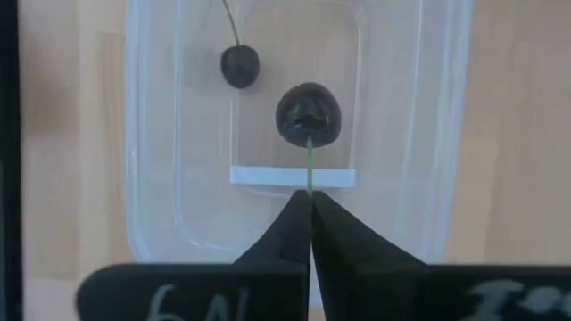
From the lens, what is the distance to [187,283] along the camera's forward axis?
1.38 inches

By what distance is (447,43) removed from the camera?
0.520ft

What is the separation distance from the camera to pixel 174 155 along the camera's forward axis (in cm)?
18.4

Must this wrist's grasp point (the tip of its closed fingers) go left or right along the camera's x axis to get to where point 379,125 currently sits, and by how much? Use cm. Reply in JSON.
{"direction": "right", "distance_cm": 4.4}

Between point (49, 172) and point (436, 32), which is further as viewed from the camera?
point (49, 172)

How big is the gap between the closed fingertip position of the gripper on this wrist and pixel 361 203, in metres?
0.07

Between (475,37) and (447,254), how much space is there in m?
0.12

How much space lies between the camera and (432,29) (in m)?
0.16

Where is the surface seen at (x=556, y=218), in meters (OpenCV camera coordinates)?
(0.152, 0.033, 0.161)

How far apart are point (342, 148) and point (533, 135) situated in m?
0.10

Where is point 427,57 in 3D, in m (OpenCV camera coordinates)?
(0.079, -0.057, 0.160)

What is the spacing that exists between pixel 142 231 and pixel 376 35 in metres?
0.19

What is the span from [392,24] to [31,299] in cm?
29.3

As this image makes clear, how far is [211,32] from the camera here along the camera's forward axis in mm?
170

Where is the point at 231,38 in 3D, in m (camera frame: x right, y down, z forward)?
(-0.032, -0.071, 0.169)

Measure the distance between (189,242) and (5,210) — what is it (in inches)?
4.71

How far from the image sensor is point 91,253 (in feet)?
0.62

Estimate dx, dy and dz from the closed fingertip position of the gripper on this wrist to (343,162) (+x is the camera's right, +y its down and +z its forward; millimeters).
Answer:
(24, -17, 62)

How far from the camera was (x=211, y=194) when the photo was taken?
0.18 metres

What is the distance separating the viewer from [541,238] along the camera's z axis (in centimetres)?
16.3

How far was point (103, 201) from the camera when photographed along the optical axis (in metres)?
0.19

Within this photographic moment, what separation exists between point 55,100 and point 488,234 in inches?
10.89

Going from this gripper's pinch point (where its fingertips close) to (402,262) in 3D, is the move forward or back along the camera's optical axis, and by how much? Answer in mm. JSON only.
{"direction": "back", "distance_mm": 54}

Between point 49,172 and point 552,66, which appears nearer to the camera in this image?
point 552,66
